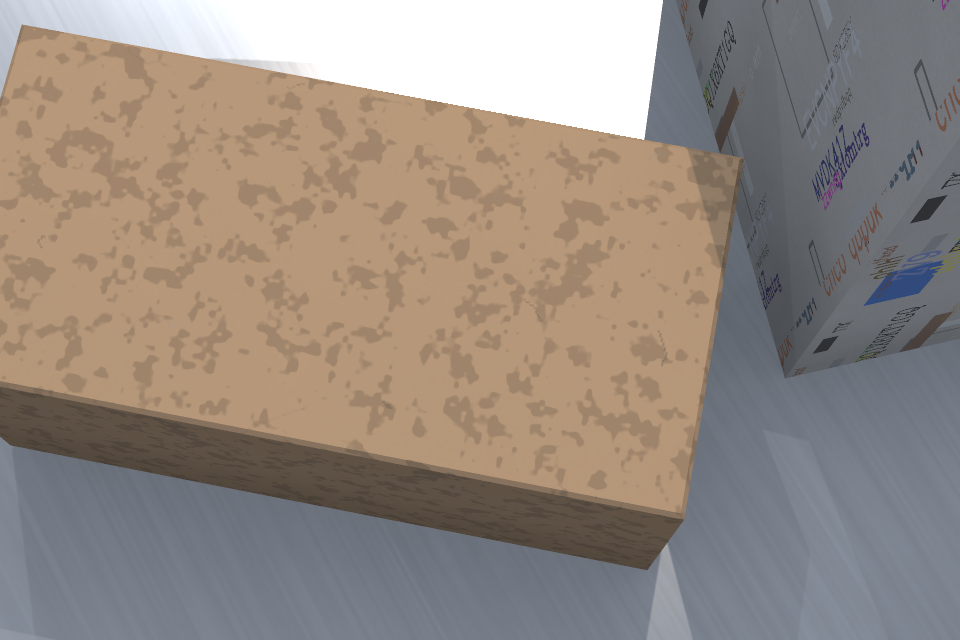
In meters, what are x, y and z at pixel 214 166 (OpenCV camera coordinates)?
(-0.046, -0.027, 0.307)

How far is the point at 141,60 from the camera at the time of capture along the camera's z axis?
1.023ft

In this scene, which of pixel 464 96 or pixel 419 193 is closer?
pixel 419 193

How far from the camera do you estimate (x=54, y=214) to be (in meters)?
0.30

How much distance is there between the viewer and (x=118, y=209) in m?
0.30

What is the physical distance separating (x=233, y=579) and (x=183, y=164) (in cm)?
9.0

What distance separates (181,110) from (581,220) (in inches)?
2.86

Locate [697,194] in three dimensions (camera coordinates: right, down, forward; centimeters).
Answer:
(3.8, -2.2, 30.6)

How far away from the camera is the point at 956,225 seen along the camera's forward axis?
0.28m

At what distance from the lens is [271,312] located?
11.79 inches

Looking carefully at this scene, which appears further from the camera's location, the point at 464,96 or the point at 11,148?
the point at 464,96

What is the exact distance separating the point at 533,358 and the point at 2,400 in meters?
0.09

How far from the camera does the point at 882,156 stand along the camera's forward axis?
10.52 inches

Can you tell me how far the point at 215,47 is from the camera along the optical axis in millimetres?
381

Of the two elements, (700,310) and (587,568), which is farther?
(587,568)

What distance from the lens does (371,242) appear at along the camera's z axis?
0.30 m

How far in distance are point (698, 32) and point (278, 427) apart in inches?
5.29

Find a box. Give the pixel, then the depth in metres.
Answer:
(356,296), 0.300 metres
